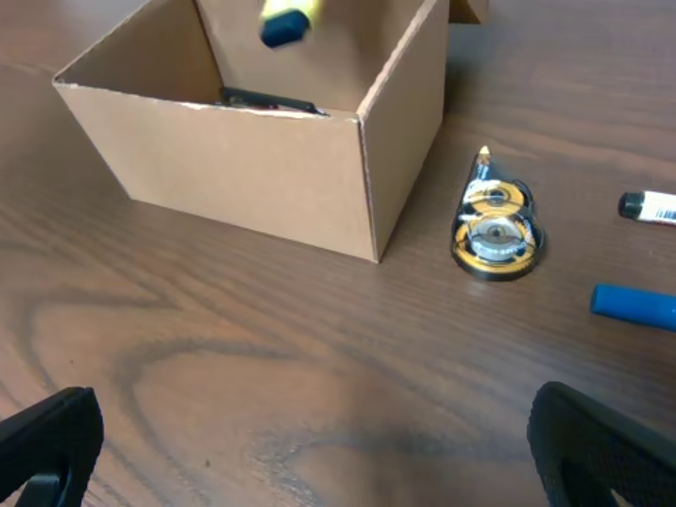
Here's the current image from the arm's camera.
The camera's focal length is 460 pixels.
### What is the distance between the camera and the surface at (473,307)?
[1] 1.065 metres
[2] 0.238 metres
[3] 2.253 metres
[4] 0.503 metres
[2]

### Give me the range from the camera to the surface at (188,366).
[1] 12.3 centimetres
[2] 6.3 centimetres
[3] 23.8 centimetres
[3]

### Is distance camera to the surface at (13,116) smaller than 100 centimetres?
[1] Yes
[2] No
[1]

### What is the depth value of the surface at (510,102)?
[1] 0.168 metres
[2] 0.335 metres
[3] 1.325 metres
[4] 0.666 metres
[2]

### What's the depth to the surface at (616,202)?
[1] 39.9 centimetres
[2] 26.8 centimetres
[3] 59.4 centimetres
[2]

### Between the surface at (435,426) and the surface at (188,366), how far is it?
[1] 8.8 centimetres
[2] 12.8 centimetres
[2]

